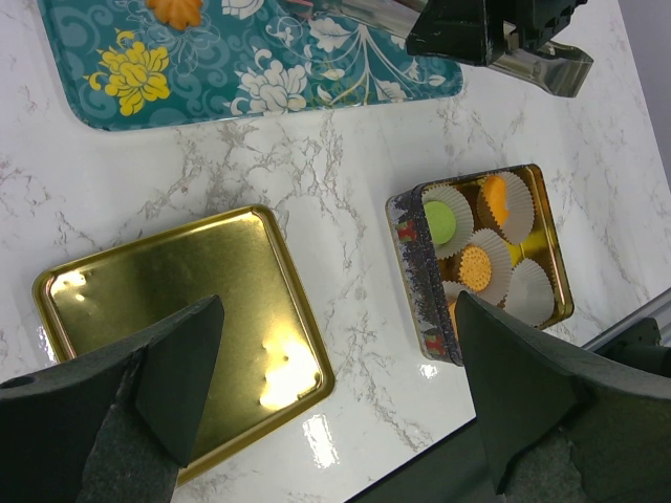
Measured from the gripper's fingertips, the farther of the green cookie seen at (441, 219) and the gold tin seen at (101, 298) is the green cookie.
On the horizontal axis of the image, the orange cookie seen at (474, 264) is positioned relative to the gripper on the right.
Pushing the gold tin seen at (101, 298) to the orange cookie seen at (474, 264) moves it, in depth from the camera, farther
